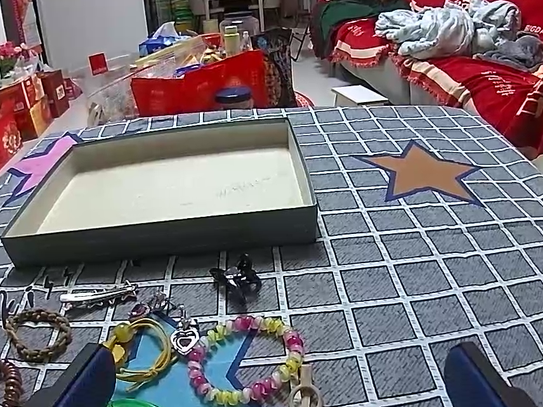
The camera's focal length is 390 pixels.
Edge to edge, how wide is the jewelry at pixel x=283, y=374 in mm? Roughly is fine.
Approx. 73 millimeters.
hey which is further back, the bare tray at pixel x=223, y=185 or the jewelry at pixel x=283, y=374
The bare tray.
